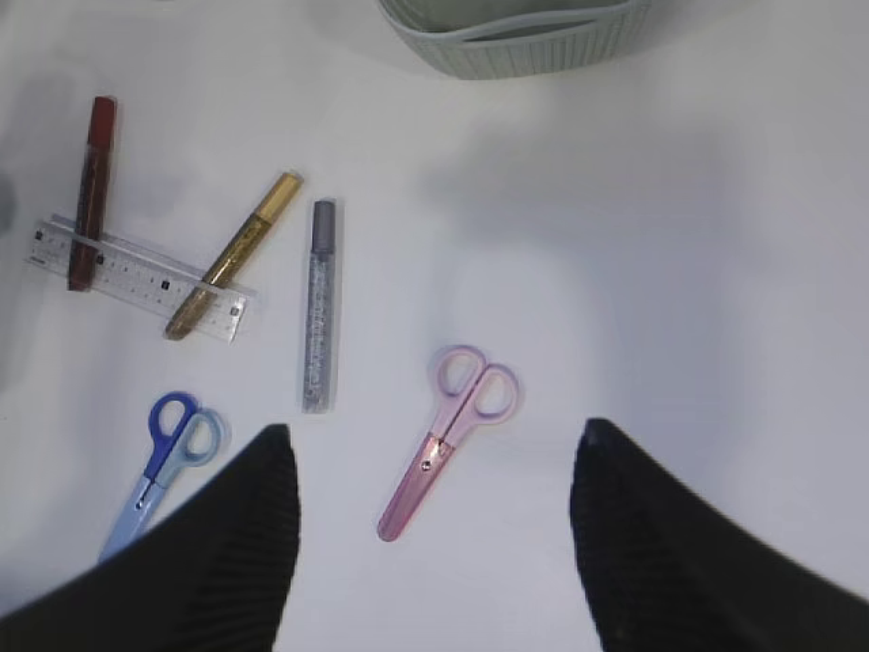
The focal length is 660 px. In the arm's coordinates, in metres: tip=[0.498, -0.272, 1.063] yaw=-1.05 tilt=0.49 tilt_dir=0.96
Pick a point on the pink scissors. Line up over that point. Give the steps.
Pink scissors: pixel (450, 438)
Going straight down, the gripper lands at: (524, 348)
Gap right in the image ≈ -0.042 m
Gap up in the image ≈ -0.052 m
Image right, in the arm's axes = (cos(yaw), sin(yaw)) = (cos(-1.05), sin(-1.05)) = (0.498, -0.867)
Image up, in the arm's axes = (-sin(yaw), cos(yaw)) = (0.867, 0.498)
Move = gap right × image right + gap up × image up = -0.042 × (0.498, -0.867) + (-0.052) × (0.867, 0.498) = (-0.066, 0.011) m
Goal = tip + move = (0.498, -0.272) + (-0.066, 0.011) = (0.432, -0.261) m
Distance to move = √((-0.066)² + 0.011²) = 0.067 m
Lined up before the move (within 0.02 m)? 0.067 ≥ 0.02, so no
